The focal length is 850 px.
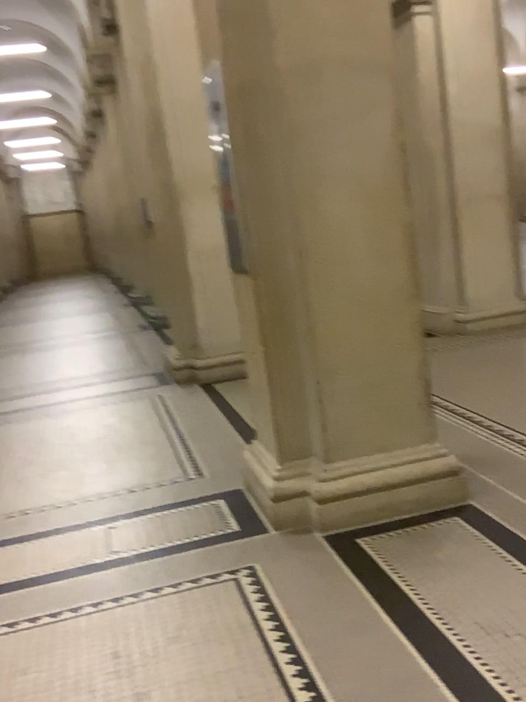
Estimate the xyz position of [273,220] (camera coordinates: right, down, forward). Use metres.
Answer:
(0.05, -0.57, 3.74)

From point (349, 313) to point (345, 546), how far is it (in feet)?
3.31

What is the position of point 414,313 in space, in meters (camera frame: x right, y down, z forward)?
(0.69, -0.17, 3.85)

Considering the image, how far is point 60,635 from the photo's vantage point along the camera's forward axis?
3129mm

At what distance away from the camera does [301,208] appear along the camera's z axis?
3680 millimetres

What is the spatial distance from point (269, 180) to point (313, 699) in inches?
84.0

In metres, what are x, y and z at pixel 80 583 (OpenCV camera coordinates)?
(-0.76, 0.97, 3.58)

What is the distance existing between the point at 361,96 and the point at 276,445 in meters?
1.63

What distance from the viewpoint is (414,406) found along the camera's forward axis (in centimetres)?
387

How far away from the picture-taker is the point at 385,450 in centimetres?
386

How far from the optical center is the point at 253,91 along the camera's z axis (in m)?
3.65

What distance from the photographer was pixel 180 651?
9.45ft

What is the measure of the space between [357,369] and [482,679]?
5.34ft

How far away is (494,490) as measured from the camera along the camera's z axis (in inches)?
155

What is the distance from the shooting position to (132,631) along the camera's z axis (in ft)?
10.1

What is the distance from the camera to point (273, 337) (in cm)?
394

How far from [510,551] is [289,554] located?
91cm
